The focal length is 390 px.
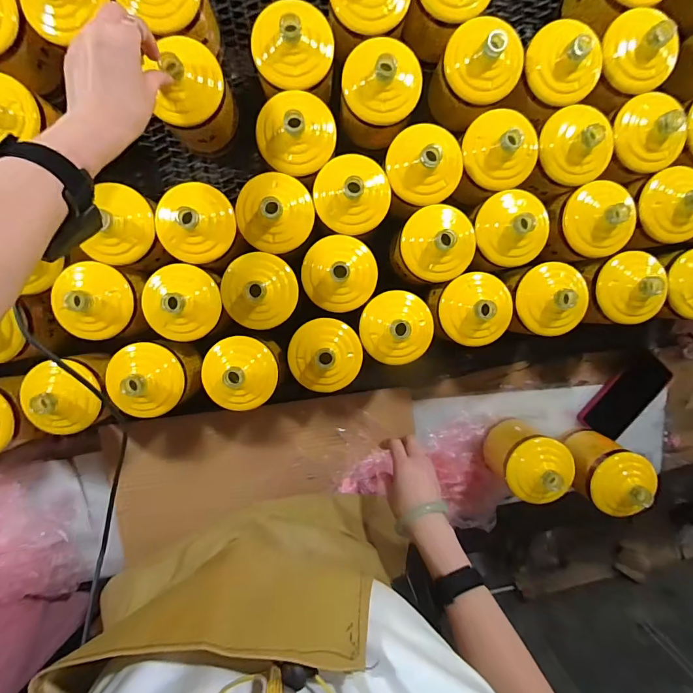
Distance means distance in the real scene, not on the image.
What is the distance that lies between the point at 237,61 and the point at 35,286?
444 millimetres

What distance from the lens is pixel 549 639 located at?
1627 mm

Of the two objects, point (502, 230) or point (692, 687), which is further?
point (692, 687)

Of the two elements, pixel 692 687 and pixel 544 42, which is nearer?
pixel 544 42

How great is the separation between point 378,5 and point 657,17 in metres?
0.33

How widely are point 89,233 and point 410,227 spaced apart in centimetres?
35.6

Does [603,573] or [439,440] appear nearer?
[439,440]

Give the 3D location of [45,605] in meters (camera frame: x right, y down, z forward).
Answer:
(-0.507, 0.437, 0.660)

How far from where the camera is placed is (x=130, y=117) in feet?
1.23

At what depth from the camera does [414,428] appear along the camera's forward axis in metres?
0.68

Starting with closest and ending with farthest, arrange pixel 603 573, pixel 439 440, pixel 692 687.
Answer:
pixel 439 440 → pixel 692 687 → pixel 603 573

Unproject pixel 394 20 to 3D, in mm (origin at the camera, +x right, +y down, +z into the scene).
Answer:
(60, -405, 486)

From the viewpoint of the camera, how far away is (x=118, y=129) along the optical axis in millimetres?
364

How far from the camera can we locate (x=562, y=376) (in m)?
0.69

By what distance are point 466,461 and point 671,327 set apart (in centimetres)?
42.0

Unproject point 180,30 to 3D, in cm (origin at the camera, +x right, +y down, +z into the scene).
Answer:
(-20.0, -38.0, 47.1)

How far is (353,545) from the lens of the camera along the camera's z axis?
477 millimetres

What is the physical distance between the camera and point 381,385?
65.4 cm

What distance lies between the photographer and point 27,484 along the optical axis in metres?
0.63

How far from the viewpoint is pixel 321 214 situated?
50.1 centimetres

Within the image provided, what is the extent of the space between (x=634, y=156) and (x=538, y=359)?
31.8 centimetres

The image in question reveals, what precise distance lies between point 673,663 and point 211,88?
2268 mm

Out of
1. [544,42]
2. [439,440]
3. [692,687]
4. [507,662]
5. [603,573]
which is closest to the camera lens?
[507,662]
